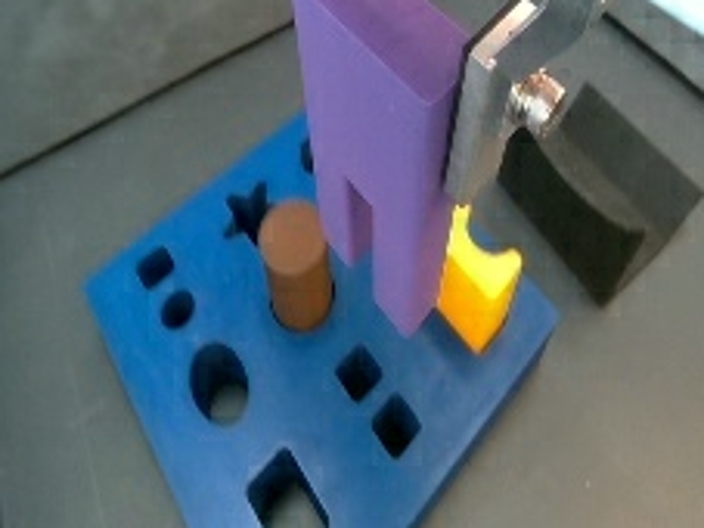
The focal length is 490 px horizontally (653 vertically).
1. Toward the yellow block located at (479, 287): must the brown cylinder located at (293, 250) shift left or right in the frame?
right
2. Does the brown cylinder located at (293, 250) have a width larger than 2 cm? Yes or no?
yes
